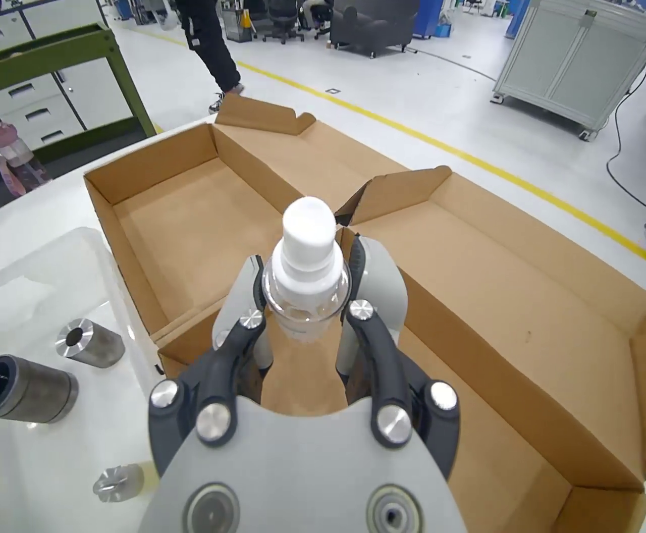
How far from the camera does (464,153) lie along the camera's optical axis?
1.587 m

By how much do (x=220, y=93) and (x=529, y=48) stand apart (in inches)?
108.75

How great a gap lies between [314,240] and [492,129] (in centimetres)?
250.2

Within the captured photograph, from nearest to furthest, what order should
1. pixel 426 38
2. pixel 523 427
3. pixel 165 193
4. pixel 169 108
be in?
pixel 523 427 < pixel 165 193 < pixel 169 108 < pixel 426 38

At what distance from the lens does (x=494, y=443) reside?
0.200 meters

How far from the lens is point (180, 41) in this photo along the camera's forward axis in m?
3.557

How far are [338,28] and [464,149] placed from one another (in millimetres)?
2640

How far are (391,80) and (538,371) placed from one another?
10.111 ft

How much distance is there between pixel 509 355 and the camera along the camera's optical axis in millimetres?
185

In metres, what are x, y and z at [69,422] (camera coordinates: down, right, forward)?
(0.166, -0.240, 0.221)

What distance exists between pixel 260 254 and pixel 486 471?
32.5 centimetres

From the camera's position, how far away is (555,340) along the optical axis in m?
0.209

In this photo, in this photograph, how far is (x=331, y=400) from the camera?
22.9 centimetres

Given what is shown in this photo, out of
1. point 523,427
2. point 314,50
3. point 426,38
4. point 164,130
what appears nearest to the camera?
point 523,427

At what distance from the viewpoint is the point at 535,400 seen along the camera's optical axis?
17.4 cm

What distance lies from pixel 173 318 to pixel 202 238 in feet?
0.392

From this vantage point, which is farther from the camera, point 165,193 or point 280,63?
point 280,63

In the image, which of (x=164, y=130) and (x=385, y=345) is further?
(x=164, y=130)

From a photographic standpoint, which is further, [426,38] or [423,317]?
[426,38]

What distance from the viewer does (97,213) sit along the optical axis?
0.968 ft

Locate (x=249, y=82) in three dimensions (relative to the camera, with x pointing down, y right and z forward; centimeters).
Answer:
(-177.5, -63.1, 239.0)

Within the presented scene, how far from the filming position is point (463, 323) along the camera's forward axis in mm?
202

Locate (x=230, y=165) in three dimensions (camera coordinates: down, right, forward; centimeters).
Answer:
(-16.5, -14.6, 43.4)
